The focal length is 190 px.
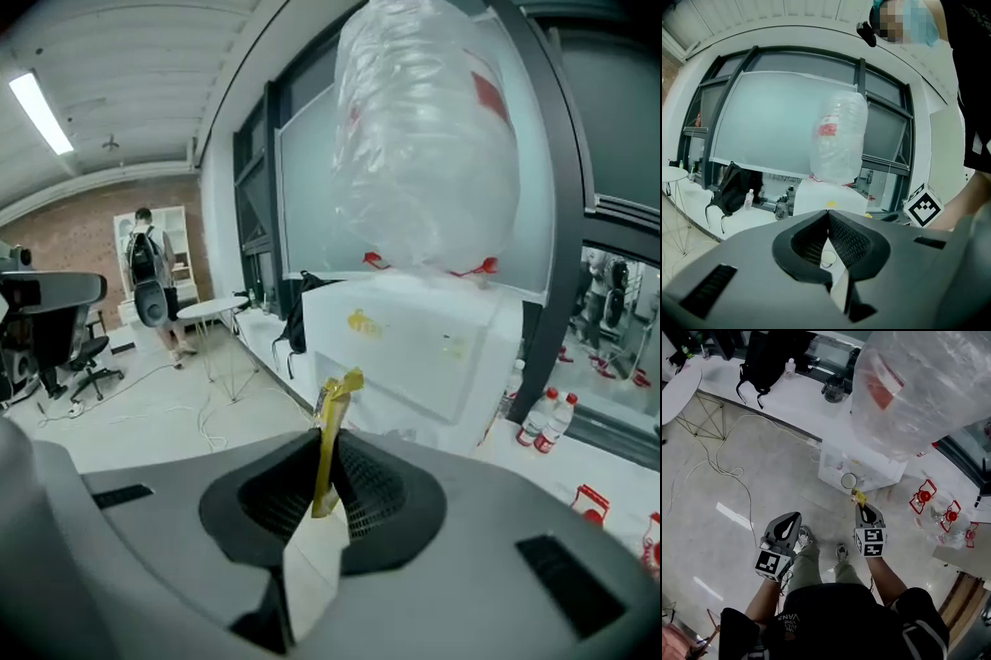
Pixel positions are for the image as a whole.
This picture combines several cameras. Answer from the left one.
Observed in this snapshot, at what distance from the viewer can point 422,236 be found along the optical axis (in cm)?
19.5

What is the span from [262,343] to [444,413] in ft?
5.131

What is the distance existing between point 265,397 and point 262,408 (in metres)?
0.126

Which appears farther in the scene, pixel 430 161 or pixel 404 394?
pixel 404 394

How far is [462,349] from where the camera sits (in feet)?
0.551

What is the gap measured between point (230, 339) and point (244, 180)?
2.058m

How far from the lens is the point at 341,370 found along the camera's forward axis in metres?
0.317

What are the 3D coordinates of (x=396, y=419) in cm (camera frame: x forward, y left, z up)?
(25.3, -9.4, -12.6)

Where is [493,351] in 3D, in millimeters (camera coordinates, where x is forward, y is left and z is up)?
(148, -149, -19)

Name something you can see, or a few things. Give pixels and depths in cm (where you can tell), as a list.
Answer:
- dispenser (419, 349): 19.9 cm
- yellow packet (328, 432)
- person (148, 278)

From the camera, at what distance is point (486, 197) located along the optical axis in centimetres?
14.5

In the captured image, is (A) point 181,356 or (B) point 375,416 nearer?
(B) point 375,416

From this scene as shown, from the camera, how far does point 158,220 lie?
2.181 meters

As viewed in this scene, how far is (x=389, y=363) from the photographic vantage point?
0.232m

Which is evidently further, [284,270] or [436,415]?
[284,270]

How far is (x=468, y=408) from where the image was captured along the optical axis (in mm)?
172

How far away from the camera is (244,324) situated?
188.0 centimetres

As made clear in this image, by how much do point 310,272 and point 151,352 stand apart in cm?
254.6
